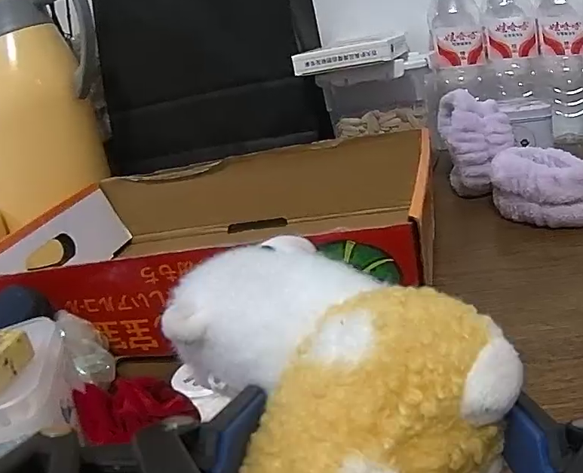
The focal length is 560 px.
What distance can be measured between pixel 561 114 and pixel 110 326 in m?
0.54

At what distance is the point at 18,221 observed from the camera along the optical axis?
0.55 meters

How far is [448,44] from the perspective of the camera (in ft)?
1.93

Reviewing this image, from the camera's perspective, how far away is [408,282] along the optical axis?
10.39 inches

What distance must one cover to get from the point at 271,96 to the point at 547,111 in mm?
291

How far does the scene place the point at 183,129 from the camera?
639mm

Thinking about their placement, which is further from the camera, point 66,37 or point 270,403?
point 66,37

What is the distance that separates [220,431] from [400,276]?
0.17 meters

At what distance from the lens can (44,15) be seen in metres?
0.53

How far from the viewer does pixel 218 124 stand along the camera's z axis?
2.054 feet

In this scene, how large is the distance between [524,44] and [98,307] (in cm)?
51.7

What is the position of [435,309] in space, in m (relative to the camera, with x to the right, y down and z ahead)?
(0.033, 0.017, 0.126)

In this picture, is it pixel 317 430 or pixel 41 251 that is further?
pixel 41 251

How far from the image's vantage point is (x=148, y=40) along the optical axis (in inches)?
24.32

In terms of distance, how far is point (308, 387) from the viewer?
120 millimetres

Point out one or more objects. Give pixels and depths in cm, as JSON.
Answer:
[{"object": "red cardboard box", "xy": [145, 293], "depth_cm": 30.2}]

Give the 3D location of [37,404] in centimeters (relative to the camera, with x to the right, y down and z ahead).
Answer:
(-8.5, 5.3, 16.5)

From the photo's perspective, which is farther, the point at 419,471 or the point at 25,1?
the point at 25,1
